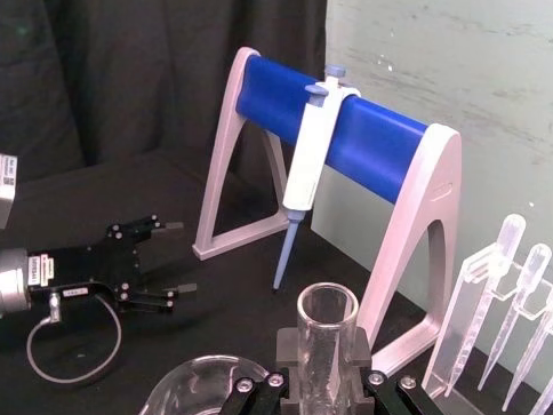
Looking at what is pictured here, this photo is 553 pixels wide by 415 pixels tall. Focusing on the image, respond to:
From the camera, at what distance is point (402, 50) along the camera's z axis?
79.6cm

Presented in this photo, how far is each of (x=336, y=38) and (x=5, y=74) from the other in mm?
598

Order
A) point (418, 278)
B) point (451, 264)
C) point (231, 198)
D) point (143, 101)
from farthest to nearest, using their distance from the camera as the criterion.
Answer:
point (418, 278) → point (143, 101) → point (231, 198) → point (451, 264)

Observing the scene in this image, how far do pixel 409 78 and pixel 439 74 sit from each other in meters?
0.061

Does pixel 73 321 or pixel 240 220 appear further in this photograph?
pixel 240 220

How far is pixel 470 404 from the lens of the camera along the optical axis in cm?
44.0

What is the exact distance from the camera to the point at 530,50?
2.066 ft

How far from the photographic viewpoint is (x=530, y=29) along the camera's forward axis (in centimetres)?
62.1

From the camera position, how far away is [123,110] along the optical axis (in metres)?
0.832

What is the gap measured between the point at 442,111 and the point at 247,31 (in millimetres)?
391

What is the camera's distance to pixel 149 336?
50.7 cm

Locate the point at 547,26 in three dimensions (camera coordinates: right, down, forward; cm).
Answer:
(37.4, -24.9, 60.4)

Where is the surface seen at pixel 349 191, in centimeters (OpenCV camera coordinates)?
(16.7, -3.7, 102.9)

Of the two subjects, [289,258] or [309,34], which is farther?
[309,34]

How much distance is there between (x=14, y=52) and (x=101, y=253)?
42.3cm

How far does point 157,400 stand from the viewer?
1.038 feet

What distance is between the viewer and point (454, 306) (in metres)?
0.368
